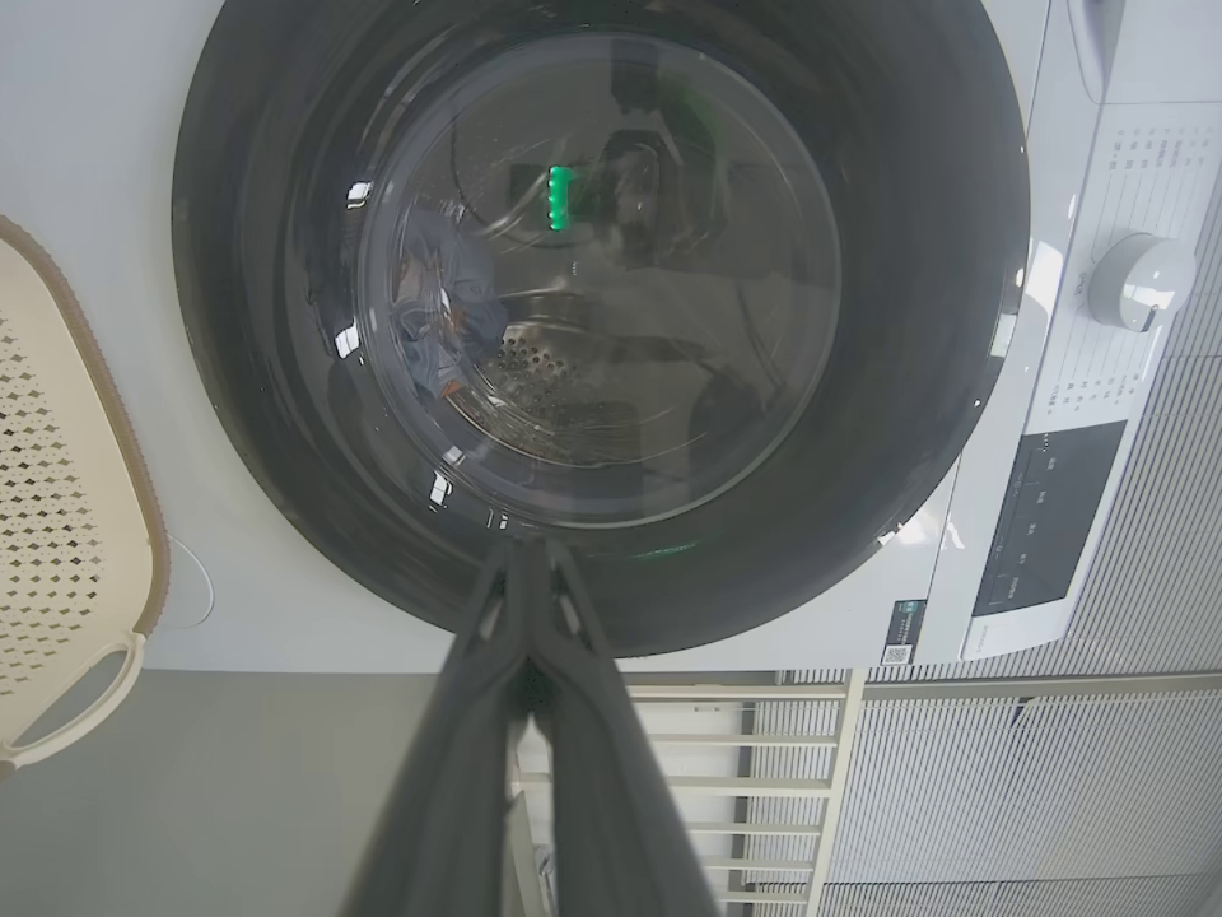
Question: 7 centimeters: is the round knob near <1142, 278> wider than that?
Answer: no

